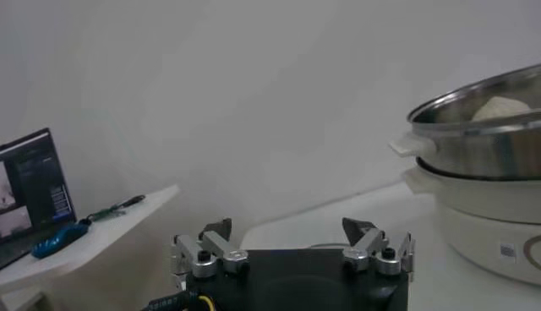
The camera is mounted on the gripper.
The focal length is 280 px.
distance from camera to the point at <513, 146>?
The camera is 28.2 cm from the point at <513, 146>.
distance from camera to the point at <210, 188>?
The camera is 81.0 cm from the point at <210, 188>.
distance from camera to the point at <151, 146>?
The camera is 80.2 cm from the point at <151, 146>.
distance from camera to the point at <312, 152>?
The camera is 75.2 cm from the point at <312, 152>.
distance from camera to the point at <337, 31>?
The camera is 68.1 cm from the point at <337, 31>.
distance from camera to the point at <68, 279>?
The camera is 96.5 cm from the point at <68, 279>.
